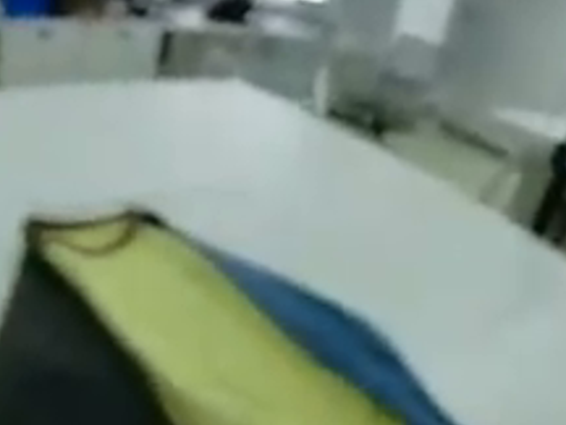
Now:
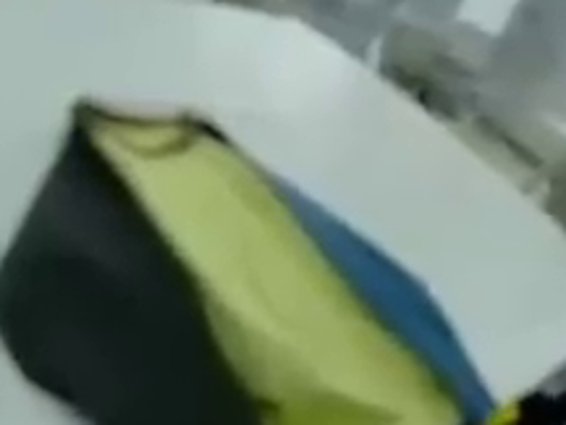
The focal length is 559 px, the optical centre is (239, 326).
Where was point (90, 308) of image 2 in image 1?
[55, 405]
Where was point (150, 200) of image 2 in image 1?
[99, 298]
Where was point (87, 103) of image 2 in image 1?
[37, 219]
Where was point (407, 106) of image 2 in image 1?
[354, 141]
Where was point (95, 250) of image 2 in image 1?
[54, 354]
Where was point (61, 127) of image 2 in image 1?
[16, 246]
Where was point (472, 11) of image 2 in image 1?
[409, 23]
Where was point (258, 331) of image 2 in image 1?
[199, 400]
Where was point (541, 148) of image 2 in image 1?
[502, 140]
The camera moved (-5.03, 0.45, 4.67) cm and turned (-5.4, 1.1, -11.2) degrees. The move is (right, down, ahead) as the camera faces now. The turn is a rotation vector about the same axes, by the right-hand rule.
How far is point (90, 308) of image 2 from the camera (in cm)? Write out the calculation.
In image 1: (55, 405)
Lens distortion: too large to triangulate
Depth by eye: about 31.9 cm
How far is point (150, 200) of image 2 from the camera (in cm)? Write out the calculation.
In image 1: (99, 298)
Lens distortion: small
Corrected for the turn = (99, 298) rotated by (5.4, -1.1, 11.2) degrees = (99, 217)
Parallax in x = 99 - 150 = -51 px
Pixels from centre = 99 - 239 = -140 px
Depth = (focal length * move right - pixels from centre * move ahead) / parallax = (559 * (-5.03) - (-140) * 4.67) / (-51) = (-2811.77 - (-653.8)) / (-51) = -2157.97 / (-51) = 42.3 cm
